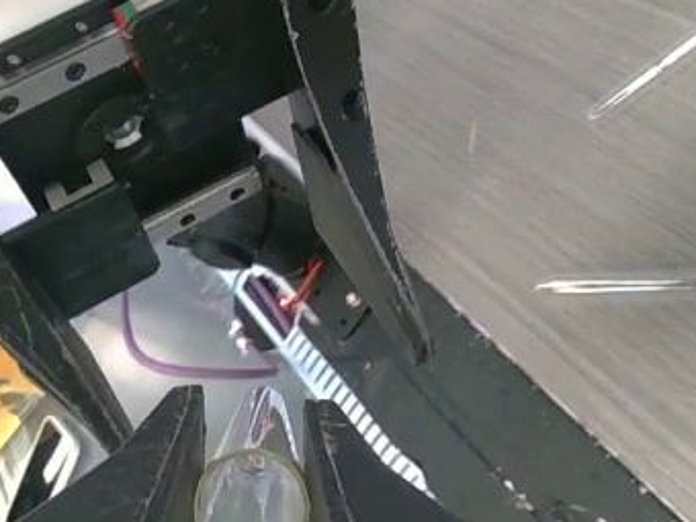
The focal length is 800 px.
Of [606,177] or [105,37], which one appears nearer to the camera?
[105,37]

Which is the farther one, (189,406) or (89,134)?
(89,134)

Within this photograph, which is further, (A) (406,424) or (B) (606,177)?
(A) (406,424)

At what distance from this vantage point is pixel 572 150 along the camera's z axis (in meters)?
0.540

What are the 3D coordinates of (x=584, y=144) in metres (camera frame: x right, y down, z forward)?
(0.149, -0.073, 0.534)

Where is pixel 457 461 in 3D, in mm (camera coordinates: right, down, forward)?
(72, 134, 536)

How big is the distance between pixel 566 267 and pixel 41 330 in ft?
1.240

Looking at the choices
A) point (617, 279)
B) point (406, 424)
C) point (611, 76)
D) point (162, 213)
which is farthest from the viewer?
point (406, 424)

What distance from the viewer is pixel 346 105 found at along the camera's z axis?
236 millimetres

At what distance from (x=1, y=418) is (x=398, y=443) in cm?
56.1

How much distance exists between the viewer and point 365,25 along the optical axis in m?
0.693

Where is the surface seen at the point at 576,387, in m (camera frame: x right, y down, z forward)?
(0.138, 0.078, 0.499)

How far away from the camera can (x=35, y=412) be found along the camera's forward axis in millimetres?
904

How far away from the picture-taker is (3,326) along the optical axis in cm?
21.2

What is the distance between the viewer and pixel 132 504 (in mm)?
86

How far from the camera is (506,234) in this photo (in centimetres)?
55.7

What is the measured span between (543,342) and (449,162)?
157 millimetres

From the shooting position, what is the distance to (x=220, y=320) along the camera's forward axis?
2.397 feet

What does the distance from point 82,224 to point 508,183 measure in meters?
0.377

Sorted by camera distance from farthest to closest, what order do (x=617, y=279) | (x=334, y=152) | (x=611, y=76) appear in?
(x=611, y=76) > (x=617, y=279) > (x=334, y=152)

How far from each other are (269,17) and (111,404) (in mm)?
119

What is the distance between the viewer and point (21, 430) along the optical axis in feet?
3.002

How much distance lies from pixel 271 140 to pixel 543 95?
0.265 m
